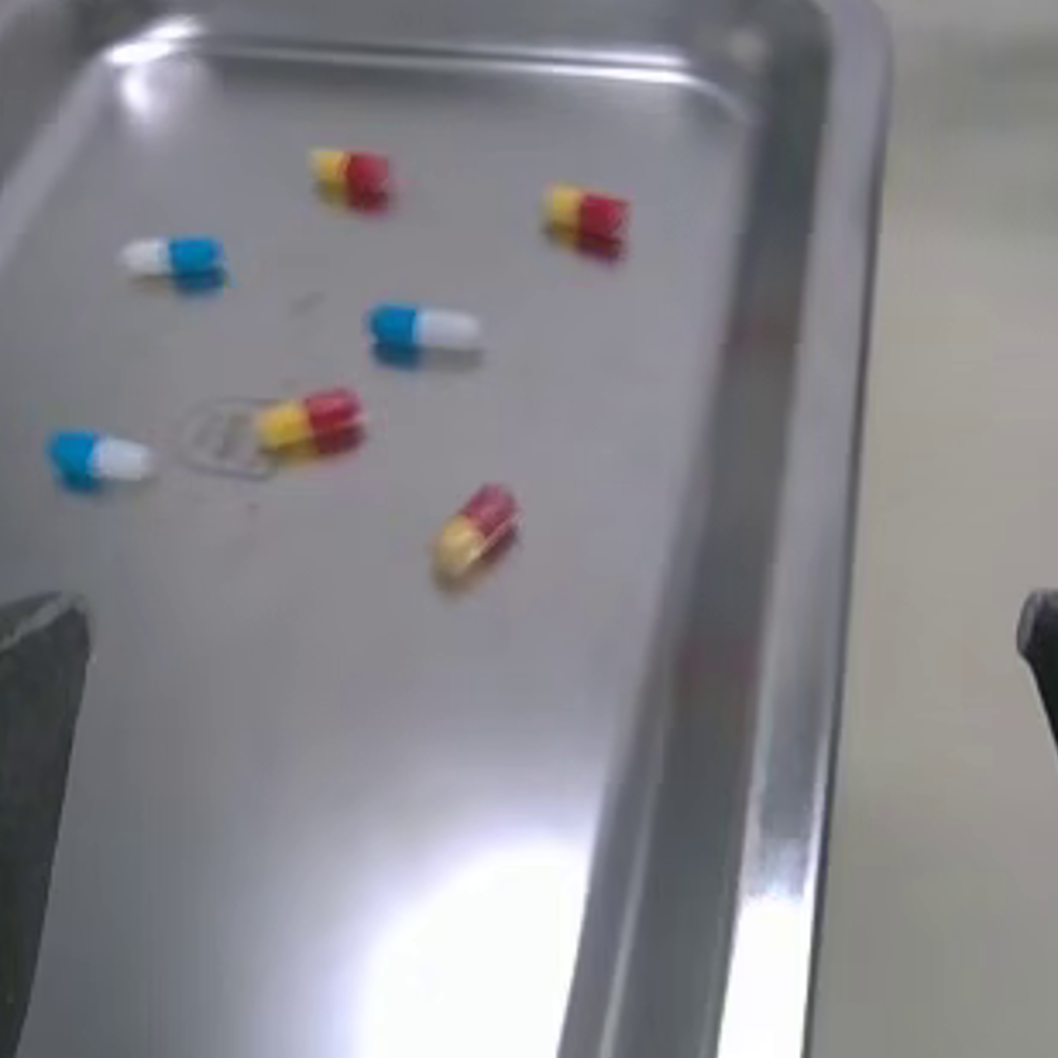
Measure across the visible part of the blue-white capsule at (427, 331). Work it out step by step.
Real span ≈ 2.1 cm
Edges: (372, 331), (479, 331)
Span in the image = 479 - 372 = 107 px
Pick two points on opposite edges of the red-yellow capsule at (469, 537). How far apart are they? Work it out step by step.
Real span ≈ 1.8 cm
Edges: (437, 570), (510, 497)
Span in the image = sqrt((510 - 437)^2 + (570 - 497)^2) = 103 px
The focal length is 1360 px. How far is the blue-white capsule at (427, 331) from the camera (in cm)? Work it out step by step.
Depth = focal length * real span / span in the image = 1360 * 2.1 / 107 = 26.7 cm
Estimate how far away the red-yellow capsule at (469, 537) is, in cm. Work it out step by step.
Depth = focal length * real span / span in the image = 1360 * 1.8 / 103 = 23.8 cm
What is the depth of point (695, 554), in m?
0.23
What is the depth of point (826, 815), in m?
0.18
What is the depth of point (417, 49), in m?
0.33
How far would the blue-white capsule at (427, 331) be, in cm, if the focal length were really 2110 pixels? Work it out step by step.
Depth = focal length * real span / span in the image = 2110 * 2.1 / 107 = 41.4 cm
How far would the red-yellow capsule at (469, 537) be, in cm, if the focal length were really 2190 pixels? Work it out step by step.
Depth = focal length * real span / span in the image = 2190 * 1.8 / 103 = 38.3 cm
